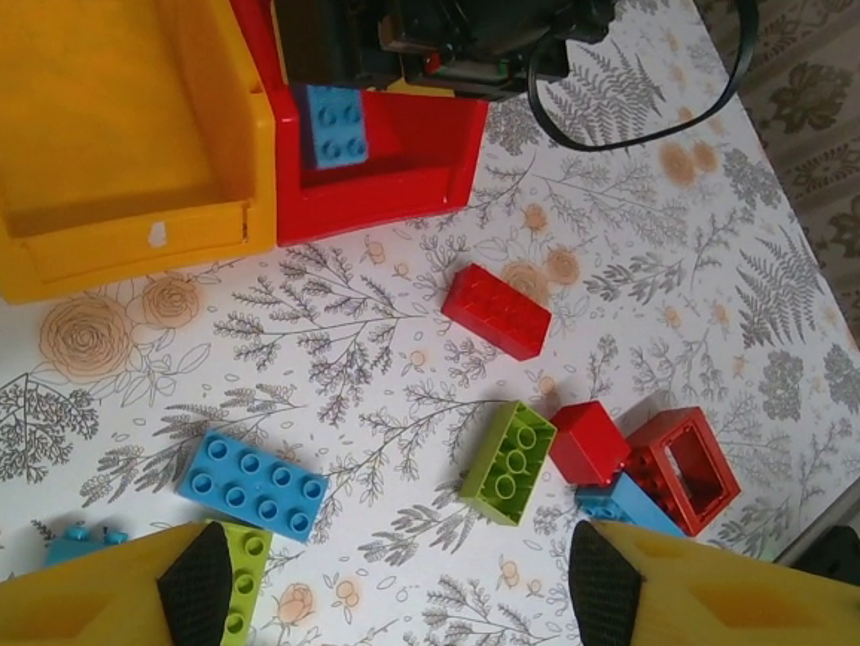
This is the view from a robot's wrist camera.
Which is positioned closer to the gripper's fingertips, the red bin located at 384,186 or the yellow bin located at 133,232?
Answer:
yellow bin
which is closer to the gripper fingertips, the blue lego located at 252,484 or the green lego located at 509,459?
Answer:
blue lego
